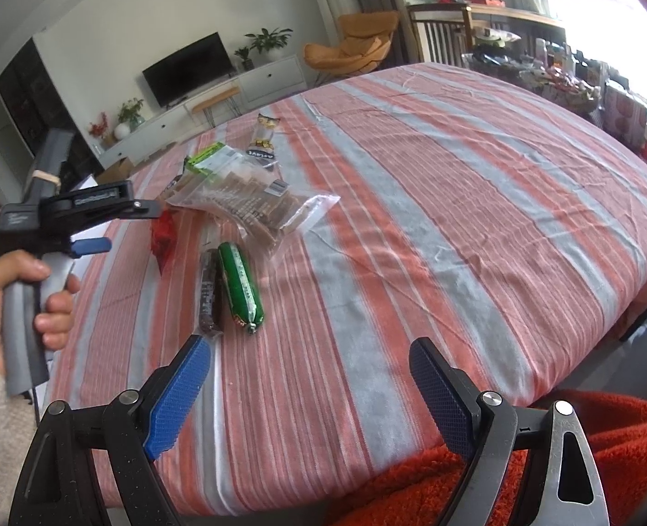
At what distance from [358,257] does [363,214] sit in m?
0.052

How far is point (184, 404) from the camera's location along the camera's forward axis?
0.082 m

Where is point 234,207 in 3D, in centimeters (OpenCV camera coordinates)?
(-8.0, -5.0, 24.2)

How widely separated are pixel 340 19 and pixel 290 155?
8.511ft

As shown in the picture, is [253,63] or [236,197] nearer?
[236,197]

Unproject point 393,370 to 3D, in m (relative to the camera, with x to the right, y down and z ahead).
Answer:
(0.042, 0.064, 0.157)

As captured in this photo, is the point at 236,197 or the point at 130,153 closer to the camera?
the point at 236,197

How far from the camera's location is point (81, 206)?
0.152 metres

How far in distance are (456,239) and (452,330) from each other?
8.0 cm

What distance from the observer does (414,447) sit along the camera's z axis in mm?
123

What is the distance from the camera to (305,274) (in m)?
0.225

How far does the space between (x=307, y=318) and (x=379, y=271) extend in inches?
2.46

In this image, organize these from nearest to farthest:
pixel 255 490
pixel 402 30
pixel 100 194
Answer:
1. pixel 255 490
2. pixel 100 194
3. pixel 402 30

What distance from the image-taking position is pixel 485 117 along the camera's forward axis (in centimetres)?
33.0

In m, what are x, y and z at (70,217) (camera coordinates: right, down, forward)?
(-0.186, -0.034, 0.145)

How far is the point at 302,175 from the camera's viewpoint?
13.02 inches

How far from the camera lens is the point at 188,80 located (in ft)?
7.289

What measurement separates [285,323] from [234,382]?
0.057 m

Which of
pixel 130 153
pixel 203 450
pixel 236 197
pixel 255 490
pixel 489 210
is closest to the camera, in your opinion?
pixel 255 490

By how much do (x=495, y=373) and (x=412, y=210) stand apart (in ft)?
0.511

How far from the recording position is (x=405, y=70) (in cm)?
57.9

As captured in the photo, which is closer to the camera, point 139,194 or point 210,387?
point 210,387

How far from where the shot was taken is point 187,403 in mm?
85
